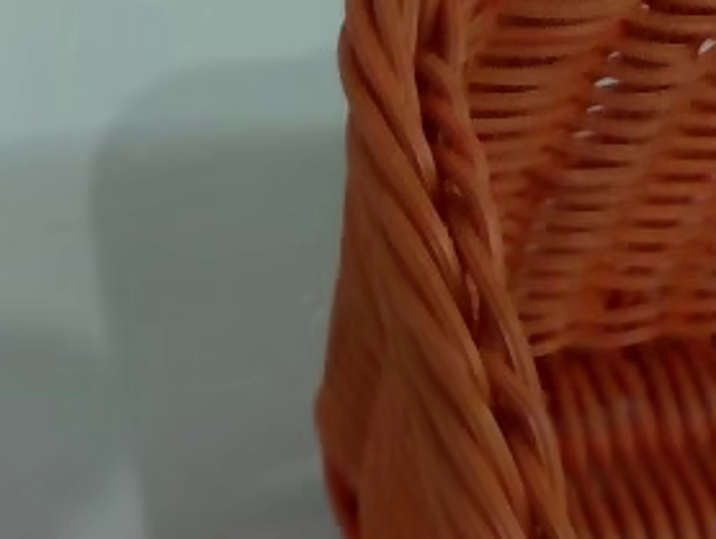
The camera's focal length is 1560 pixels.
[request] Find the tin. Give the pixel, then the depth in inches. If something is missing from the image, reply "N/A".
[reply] N/A
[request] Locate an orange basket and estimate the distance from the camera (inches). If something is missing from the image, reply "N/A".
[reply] column 681, row 390, 12.4 in
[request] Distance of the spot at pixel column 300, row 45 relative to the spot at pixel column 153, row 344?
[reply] 3.1 in.
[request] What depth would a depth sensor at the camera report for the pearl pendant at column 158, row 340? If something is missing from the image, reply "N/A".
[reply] N/A
